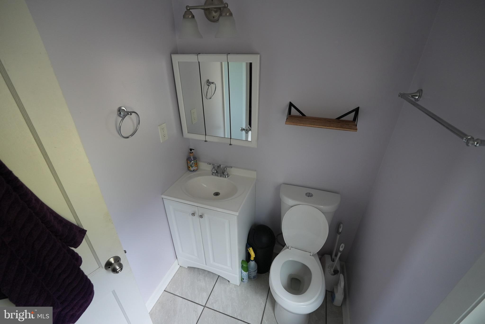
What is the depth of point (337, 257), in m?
1.75
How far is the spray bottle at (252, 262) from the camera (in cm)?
188.3
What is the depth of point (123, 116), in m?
1.16
